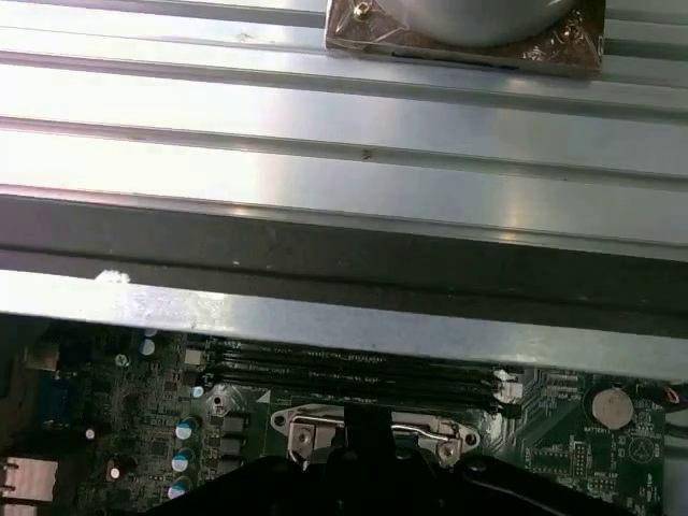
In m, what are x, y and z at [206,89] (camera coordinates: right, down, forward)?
(-0.079, -0.101, 0.248)

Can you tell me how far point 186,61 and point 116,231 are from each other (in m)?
0.224

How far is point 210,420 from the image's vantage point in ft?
0.686

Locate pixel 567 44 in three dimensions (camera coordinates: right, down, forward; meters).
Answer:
(0.129, -0.125, 0.241)

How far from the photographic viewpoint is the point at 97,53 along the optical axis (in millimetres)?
249

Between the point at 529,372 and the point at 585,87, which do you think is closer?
the point at 529,372

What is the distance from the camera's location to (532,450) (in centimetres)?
20.8

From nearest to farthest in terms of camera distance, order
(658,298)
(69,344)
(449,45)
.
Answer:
(658,298)
(69,344)
(449,45)

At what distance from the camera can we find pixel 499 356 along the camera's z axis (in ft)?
0.215

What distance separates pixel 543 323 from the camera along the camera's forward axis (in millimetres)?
65

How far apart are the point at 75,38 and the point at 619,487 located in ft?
1.260

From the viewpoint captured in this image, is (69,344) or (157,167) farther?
(157,167)

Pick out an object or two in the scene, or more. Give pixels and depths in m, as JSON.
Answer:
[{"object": "case wall", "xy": [324, 324], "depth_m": 0.066}]

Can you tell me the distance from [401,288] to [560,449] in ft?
0.636

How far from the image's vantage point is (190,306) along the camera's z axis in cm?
6.6

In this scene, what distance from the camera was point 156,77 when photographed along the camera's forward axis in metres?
0.249

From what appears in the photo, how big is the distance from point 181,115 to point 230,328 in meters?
0.219

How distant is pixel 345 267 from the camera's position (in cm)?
6.5
